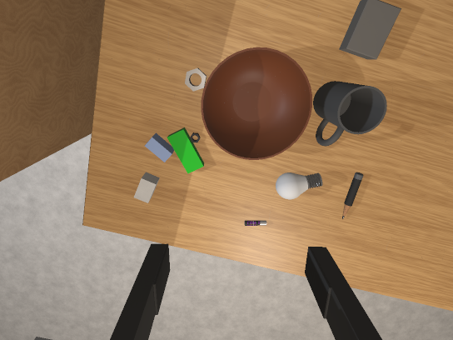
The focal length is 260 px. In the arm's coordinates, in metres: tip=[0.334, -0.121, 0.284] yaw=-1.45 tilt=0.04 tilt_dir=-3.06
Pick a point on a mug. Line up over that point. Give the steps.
Mug: pixel (353, 110)
Spot straight below the gripper: (228, 128)
Gap right in the picture ≈ 0.206 m
Gap up in the picture ≈ 0.034 m
Picture right, in the arm's axes = (cos(yaw), sin(yaw)) = (cos(-1.45), sin(-1.45)) = (0.121, -0.993)
Picture up, in the arm's axes = (-sin(yaw), cos(yaw)) = (0.993, 0.121)
Move = gap right * picture right + gap up * picture up = 0.206 * (0.121, -0.993) + 0.034 * (0.993, 0.121) = (0.059, -0.200) m
Target = tip + move = (0.334, -0.121) + (0.059, -0.200) = (0.393, -0.321) m
Length of the move = sqrt(0.059^2 + (-0.200)^2) = 0.209 m
Lined up to begin with (within 0.02 m)? 0.209 >= 0.02, so no
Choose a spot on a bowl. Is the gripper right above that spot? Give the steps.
Bowl: pixel (256, 103)
Spot straight below the gripper: (228, 128)
Gap right in the picture ≈ 0.049 m
Gap up in the picture ≈ 0.040 m
Picture right, in the arm's axes = (cos(yaw), sin(yaw)) = (cos(-1.45), sin(-1.45)) = (0.121, -0.993)
Picture up, in the arm's axes = (-sin(yaw), cos(yaw)) = (0.993, 0.121)
Move = gap right * picture right + gap up * picture up = 0.049 * (0.121, -0.993) + 0.040 * (0.993, 0.121) = (0.046, -0.044) m
Target = tip + move = (0.334, -0.121) + (0.046, -0.044) = (0.380, -0.165) m
Length of the move = sqrt(0.046^2 + (-0.044)^2) = 0.064 m
Lined up (within 0.02 m)? 0.064 >= 0.02, so no
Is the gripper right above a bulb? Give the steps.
Bulb: pixel (296, 184)
Spot straight below the gripper: (228, 128)
Gap right in the picture ≈ 0.123 m
Gap up in the picture ≈ -0.092 m
Picture right, in the arm's axes = (cos(yaw), sin(yaw)) = (cos(-1.45), sin(-1.45)) = (0.121, -0.993)
Picture up, in the arm's axes = (-sin(yaw), cos(yaw)) = (0.993, 0.121)
Move = gap right * picture right + gap up * picture up = 0.123 * (0.121, -0.993) + (-0.092) * (0.993, 0.121) = (-0.076, -0.133) m
Target = tip + move = (0.334, -0.121) + (-0.076, -0.133) = (0.258, -0.254) m
Length of the move = sqrt((-0.076)^2 + (-0.133)^2) = 0.153 m
Lined up (within 0.02 m)? 0.153 >= 0.02, so no
